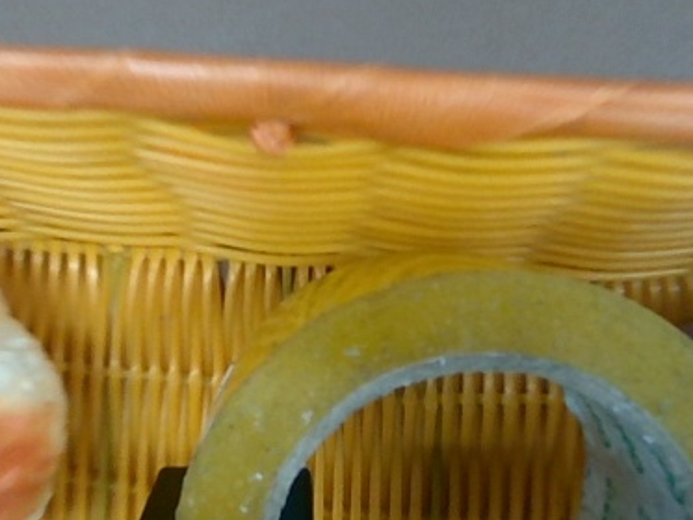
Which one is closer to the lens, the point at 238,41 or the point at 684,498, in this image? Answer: The point at 684,498
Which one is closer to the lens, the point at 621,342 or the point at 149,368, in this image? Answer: The point at 621,342
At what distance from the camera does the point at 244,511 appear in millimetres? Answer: 128 millimetres
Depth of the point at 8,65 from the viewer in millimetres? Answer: 133 millimetres
